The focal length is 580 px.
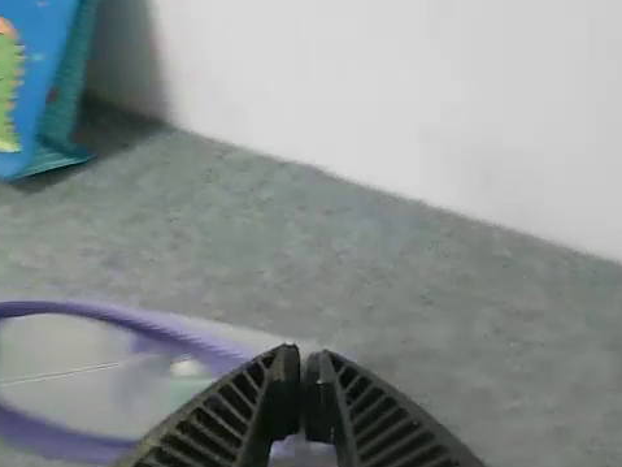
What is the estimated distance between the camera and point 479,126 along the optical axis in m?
0.44

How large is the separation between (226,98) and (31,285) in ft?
0.82

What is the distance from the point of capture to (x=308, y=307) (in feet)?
1.28

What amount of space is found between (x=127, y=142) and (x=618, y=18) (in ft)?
1.35

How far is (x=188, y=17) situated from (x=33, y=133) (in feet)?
0.55

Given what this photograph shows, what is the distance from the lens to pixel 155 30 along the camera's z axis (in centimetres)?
56.7

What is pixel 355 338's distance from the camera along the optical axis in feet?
1.22

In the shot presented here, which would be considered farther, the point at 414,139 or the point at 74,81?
the point at 74,81

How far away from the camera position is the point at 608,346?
0.36 meters

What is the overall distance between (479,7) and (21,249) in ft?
1.20

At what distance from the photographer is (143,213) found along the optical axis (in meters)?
0.47

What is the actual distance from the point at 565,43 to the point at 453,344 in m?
0.21

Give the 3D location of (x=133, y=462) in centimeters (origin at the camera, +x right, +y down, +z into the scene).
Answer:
(-2.6, 3.4, 8.8)

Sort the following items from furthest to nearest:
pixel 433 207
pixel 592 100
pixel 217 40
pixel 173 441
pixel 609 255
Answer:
pixel 217 40 → pixel 433 207 → pixel 609 255 → pixel 592 100 → pixel 173 441

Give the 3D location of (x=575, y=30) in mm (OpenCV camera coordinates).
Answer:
(171, -131, 372)

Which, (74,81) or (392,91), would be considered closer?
(392,91)

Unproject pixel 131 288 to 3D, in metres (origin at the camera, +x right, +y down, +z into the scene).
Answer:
(-0.121, 0.037, 0.407)

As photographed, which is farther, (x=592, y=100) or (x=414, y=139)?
(x=414, y=139)

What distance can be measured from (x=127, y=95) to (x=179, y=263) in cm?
28.6

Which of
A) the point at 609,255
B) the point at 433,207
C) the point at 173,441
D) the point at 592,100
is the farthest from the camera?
the point at 433,207

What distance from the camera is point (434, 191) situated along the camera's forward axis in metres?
0.49

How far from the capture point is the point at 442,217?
18.30 inches

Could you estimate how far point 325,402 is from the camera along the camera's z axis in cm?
11.6
